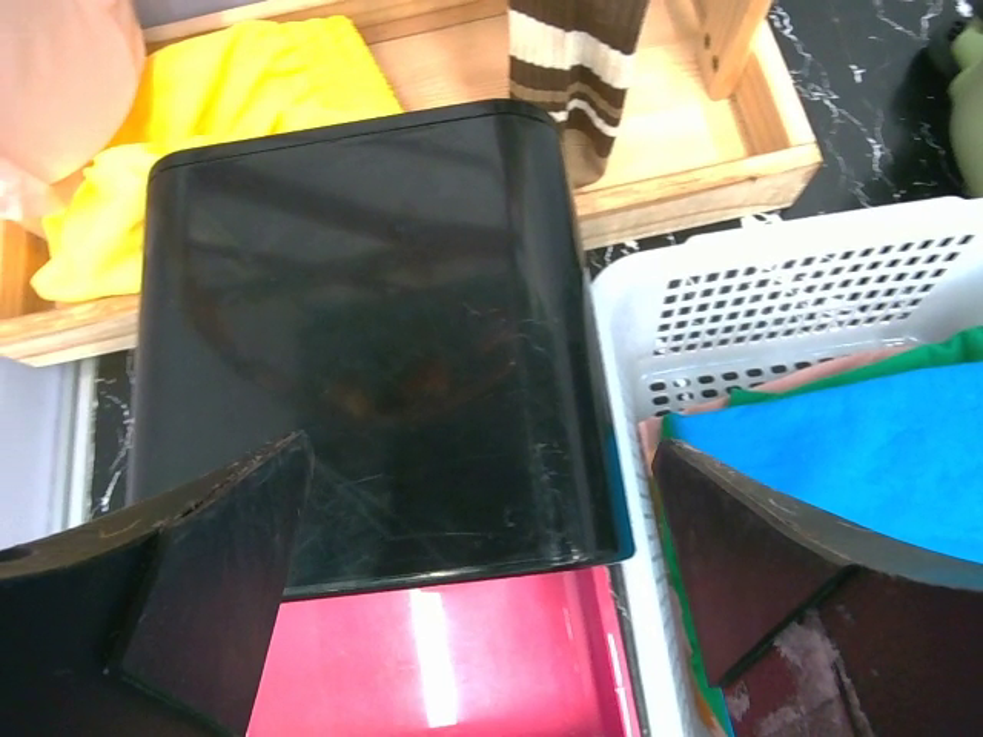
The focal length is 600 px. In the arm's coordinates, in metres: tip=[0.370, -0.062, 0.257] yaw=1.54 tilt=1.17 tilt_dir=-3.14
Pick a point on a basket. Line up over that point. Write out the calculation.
Basket: pixel (718, 313)
Going straight down, the gripper lands at: (502, 482)
Error right in the image: about 0.119 m
Error up in the image: about 0.115 m
Image right, in the arm's axes = (cos(yaw), sin(yaw)) = (cos(1.54), sin(1.54)) = (0.031, 1.000)
Image up, in the arm's axes = (-sin(yaw), cos(yaw)) = (-1.000, 0.031)
Move = error right * image right + error up * image up = 0.119 * (0.031, 1.000) + 0.115 * (-1.000, 0.031) = (-0.111, 0.123) m
Target = tip + move = (0.370, -0.062) + (-0.111, 0.123) = (0.259, 0.061) m
Length of the move = sqrt((-0.111)^2 + 0.123^2) = 0.166 m
Lined up already (within 0.02 m)? 0.166 >= 0.02, so no
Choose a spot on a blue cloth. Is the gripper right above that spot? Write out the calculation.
Blue cloth: pixel (882, 453)
Going straight down, the gripper lands at: (502, 482)
Error right in the image: about 0.176 m
Error up in the image: about 0.024 m
Image right, in the arm's axes = (cos(yaw), sin(yaw)) = (cos(1.54), sin(1.54)) = (0.031, 1.000)
Image up, in the arm's axes = (-sin(yaw), cos(yaw)) = (-1.000, 0.031)
Move = error right * image right + error up * image up = 0.176 * (0.031, 1.000) + 0.024 * (-1.000, 0.031) = (-0.019, 0.177) m
Target = tip + move = (0.370, -0.062) + (-0.019, 0.177) = (0.351, 0.115) m
Length of the move = sqrt((-0.019)^2 + 0.177^2) = 0.178 m
Lined up (within 0.02 m)? 0.178 >= 0.02, so no
